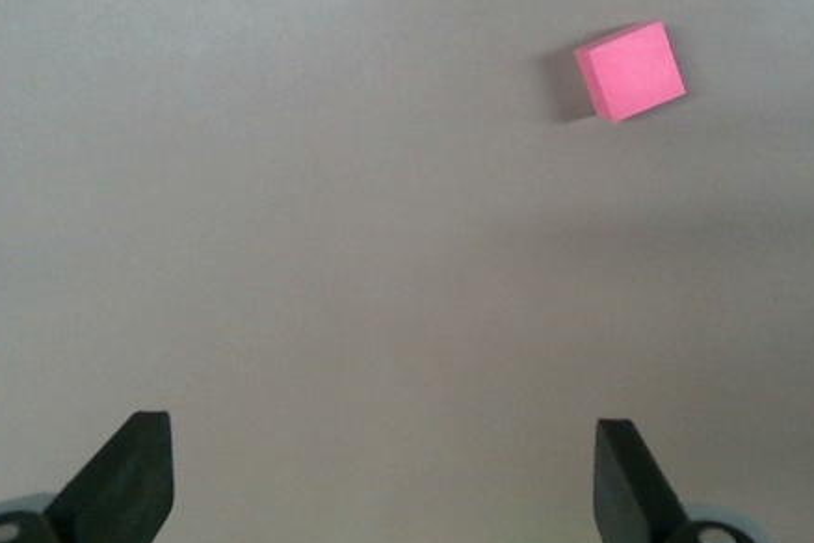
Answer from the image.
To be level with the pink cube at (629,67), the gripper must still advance 15.8in.
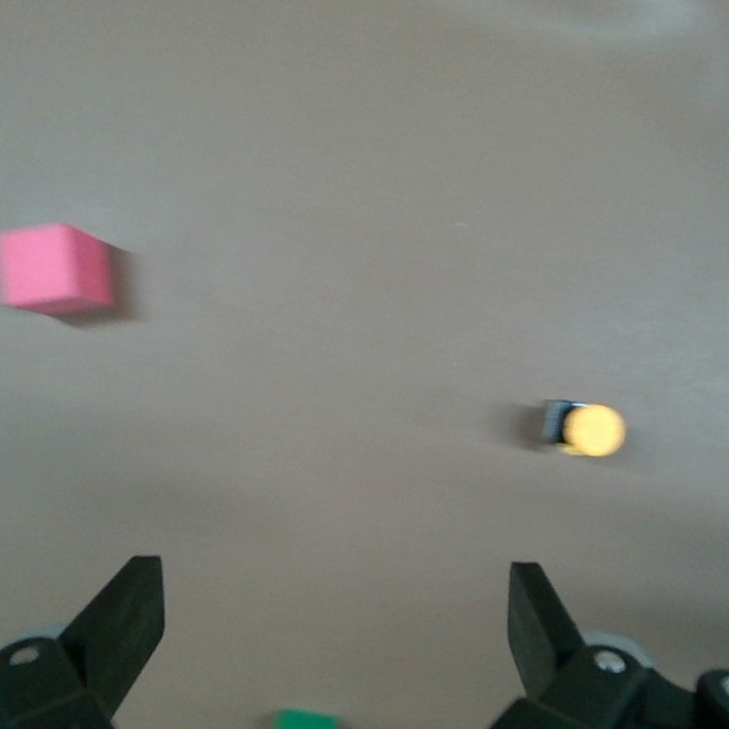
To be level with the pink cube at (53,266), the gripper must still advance 12.3in.
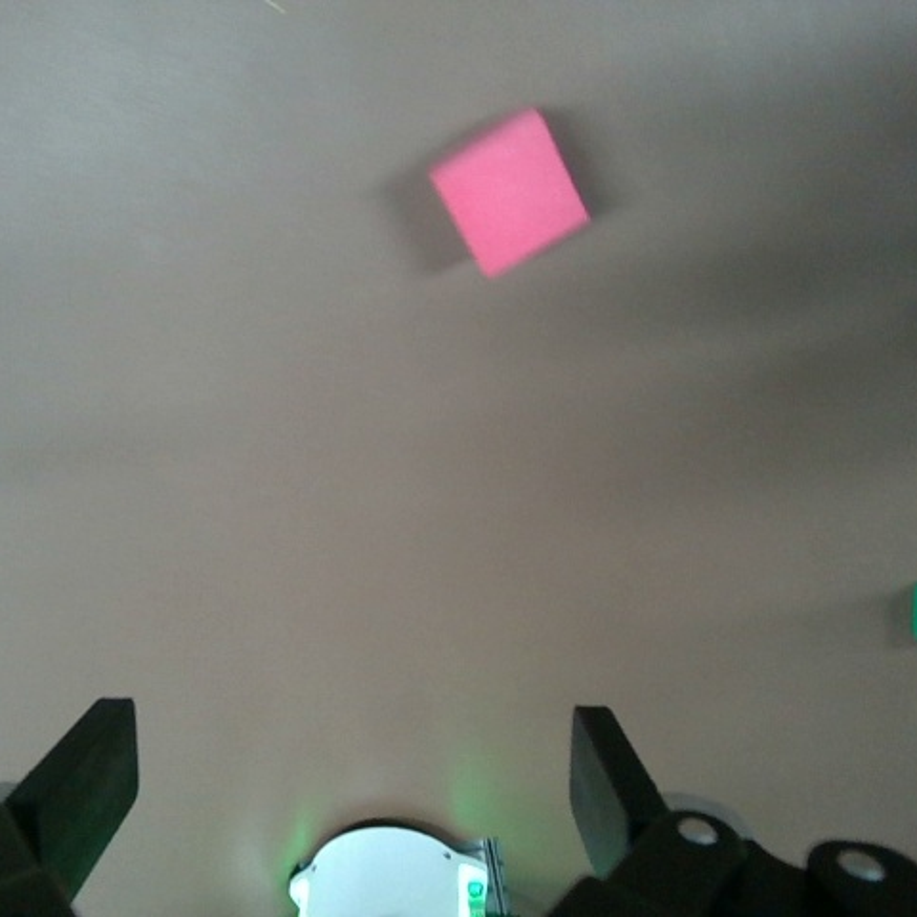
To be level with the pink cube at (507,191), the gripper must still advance 8.9in.
